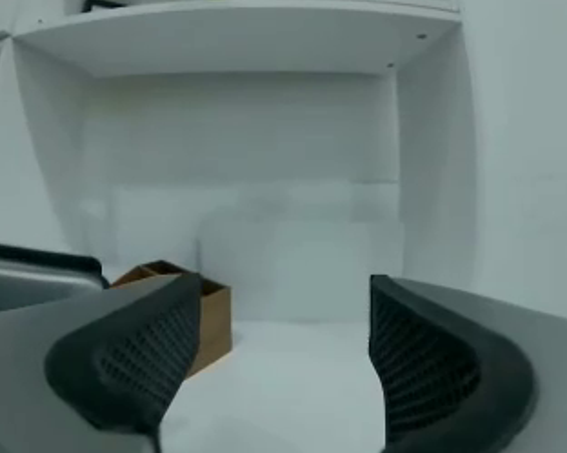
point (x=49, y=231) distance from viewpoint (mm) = 446
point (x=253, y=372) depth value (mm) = 425
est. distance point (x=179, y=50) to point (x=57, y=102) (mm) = 272
